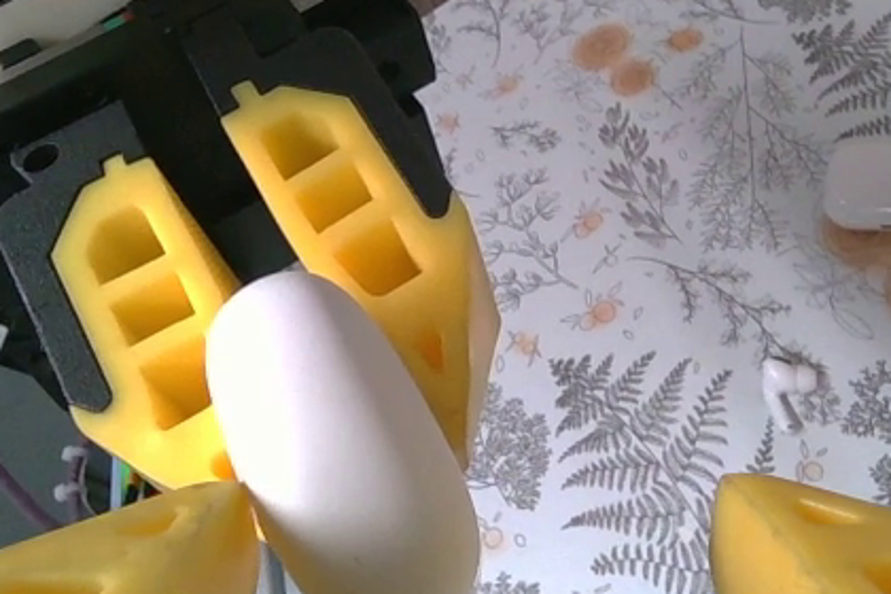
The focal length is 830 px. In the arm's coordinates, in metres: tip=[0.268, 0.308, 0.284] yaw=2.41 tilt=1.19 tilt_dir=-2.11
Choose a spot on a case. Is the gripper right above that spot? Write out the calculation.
Case: pixel (346, 467)
Spot straight below the gripper: (485, 516)
Offset right in the picture ≈ -0.008 m
Offset up in the picture ≈ 0.000 m
Picture right, in the arm's axes = (cos(yaw), sin(yaw)) = (cos(2.41), sin(2.41)) = (-0.744, 0.668)
Picture up, in the arm's axes = (-sin(yaw), cos(yaw)) = (-0.668, -0.744)
Move = offset right × picture right + offset up × picture up = -0.008 × (-0.744, 0.668) + 0.000 × (-0.668, -0.744) = (0.006, -0.005) m
Goal = tip + move = (0.268, 0.308) + (0.006, -0.005) = (0.274, 0.303) m
Length of the move = √(0.006² + (-0.005)²) = 0.008 m
Lined up (within 0.02 m)? 0.008 < 0.02, so yes
